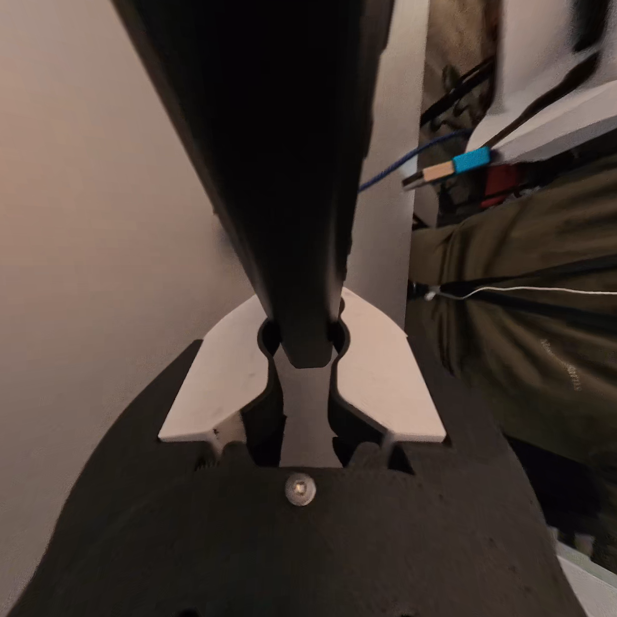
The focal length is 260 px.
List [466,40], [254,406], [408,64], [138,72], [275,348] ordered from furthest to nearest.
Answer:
[466,40] > [408,64] > [138,72] > [275,348] > [254,406]

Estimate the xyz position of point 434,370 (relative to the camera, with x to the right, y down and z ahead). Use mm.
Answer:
(39, 19, 80)

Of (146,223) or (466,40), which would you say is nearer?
(146,223)

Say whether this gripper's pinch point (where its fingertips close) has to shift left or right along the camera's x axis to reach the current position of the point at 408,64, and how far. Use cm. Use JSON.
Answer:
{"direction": "right", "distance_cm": 13.4}

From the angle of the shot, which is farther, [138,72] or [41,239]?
[138,72]

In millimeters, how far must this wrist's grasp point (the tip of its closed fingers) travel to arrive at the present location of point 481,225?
364

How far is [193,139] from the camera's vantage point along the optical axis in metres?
0.04

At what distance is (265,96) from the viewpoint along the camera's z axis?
0.03m

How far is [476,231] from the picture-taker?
0.38 metres

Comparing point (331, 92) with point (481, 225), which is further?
point (481, 225)

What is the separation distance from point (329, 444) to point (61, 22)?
1.164 ft

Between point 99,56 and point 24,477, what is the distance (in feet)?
0.80

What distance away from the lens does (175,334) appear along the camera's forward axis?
0.18m

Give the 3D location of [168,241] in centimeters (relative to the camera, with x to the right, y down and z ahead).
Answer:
(-9.5, -4.6, 17.6)

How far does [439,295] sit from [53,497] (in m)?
0.43

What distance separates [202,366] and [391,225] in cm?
29.8

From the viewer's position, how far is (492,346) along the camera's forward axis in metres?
0.33

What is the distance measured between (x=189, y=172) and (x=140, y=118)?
40 mm

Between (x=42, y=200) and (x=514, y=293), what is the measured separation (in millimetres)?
445

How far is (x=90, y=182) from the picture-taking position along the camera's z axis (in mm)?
153

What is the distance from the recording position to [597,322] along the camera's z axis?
265 millimetres

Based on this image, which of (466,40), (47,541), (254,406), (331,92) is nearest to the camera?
(331,92)

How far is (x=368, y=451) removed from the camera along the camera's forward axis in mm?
59

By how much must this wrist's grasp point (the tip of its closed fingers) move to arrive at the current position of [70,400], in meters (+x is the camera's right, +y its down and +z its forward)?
(-0.134, 0.061, 0.002)

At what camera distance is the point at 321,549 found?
1.67 inches

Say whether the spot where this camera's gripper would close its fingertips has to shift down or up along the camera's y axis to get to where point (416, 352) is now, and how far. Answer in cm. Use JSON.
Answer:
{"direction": "down", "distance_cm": 2.4}

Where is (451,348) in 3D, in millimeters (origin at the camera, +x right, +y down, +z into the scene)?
(206, 57, 373)
